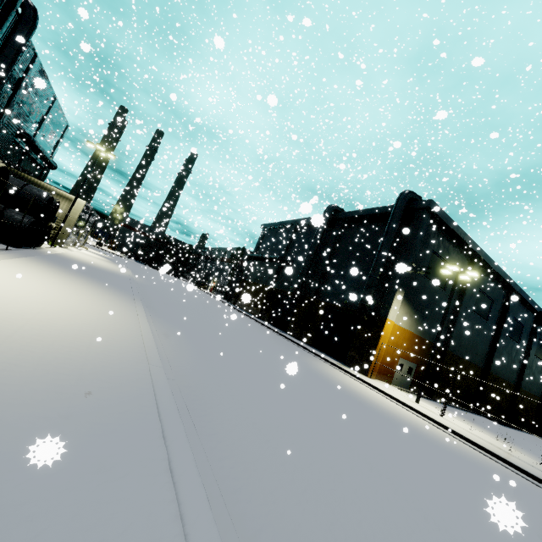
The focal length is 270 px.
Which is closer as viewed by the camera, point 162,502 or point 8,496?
point 8,496

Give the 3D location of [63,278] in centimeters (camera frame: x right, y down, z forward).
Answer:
(-909, 32, 1189)

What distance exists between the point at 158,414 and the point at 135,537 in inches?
83.4

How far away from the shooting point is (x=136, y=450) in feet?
11.1

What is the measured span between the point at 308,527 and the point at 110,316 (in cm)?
808

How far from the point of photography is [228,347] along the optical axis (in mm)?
12828

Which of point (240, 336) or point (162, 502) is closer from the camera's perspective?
point (162, 502)

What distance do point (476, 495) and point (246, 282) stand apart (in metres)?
42.3

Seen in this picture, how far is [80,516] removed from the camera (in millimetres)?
2338

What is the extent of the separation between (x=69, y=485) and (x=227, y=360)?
26.4 feet

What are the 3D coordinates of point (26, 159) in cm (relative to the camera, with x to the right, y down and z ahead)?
(-2848, -1298, 3159)

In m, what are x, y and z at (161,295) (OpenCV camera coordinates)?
(-9.00, 1.98, 22.23)

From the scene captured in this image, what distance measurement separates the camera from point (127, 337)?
7.52 m

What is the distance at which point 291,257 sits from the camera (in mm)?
39000

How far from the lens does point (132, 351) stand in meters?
6.60

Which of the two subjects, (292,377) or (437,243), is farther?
(437,243)

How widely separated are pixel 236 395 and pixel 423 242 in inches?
915

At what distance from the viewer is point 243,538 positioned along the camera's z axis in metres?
3.10

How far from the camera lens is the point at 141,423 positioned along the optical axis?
13.0 ft

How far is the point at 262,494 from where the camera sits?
13.0 feet

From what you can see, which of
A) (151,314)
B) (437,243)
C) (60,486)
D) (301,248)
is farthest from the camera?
(301,248)

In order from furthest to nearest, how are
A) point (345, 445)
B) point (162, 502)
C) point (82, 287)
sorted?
point (82, 287) → point (345, 445) → point (162, 502)

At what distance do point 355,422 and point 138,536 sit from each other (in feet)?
28.1
